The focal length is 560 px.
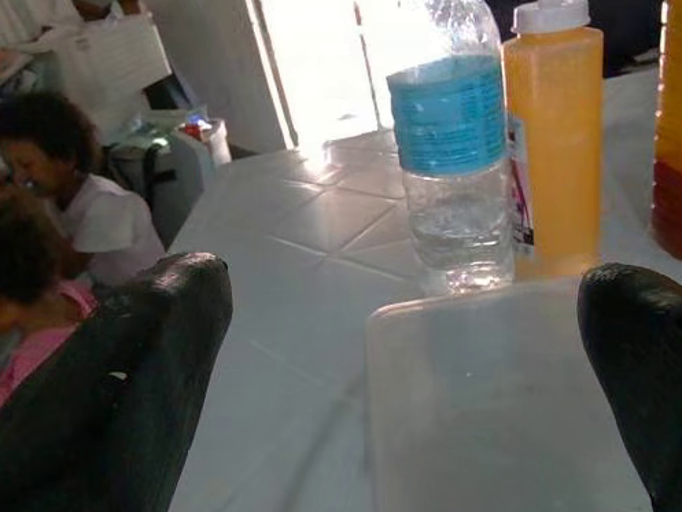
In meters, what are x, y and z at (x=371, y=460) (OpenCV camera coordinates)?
(0.014, 0.094, 0.257)

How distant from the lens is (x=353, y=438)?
10.75 inches

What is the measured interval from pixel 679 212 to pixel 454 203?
0.150 m

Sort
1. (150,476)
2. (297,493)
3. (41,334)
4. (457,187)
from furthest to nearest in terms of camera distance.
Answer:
(41,334) → (457,187) → (297,493) → (150,476)

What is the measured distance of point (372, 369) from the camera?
12.17 inches

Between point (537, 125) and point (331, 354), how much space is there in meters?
0.179

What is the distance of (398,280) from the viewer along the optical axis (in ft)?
1.332

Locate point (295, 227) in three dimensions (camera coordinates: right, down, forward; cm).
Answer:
(-4.3, -2.8, 53.2)

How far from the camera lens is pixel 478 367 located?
29.2cm

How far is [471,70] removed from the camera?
282 millimetres

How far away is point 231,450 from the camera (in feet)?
0.935

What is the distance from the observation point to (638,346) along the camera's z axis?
7.7 centimetres

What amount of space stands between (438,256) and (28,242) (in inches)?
31.10

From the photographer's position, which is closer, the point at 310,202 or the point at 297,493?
the point at 297,493

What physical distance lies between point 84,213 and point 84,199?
2.9 centimetres

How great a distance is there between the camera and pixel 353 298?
0.396 metres

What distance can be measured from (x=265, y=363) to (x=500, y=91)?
211mm

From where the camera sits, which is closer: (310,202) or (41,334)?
(310,202)

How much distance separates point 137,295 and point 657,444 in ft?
0.240

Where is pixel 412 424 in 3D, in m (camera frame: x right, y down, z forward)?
(0.035, 0.081, 0.269)

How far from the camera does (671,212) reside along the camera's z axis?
345 millimetres

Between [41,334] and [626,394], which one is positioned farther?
[41,334]

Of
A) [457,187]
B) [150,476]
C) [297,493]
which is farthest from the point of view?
[457,187]
